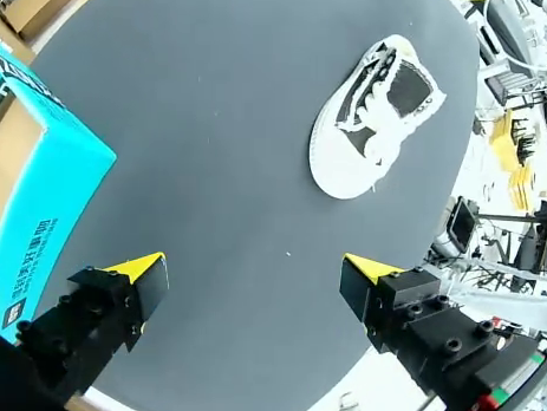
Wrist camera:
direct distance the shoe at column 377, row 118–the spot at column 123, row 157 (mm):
286
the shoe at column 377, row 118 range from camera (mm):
237
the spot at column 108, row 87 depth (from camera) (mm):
231
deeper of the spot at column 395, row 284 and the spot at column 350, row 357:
spot at column 350, row 357
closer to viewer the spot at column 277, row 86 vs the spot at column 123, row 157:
spot at column 123, row 157
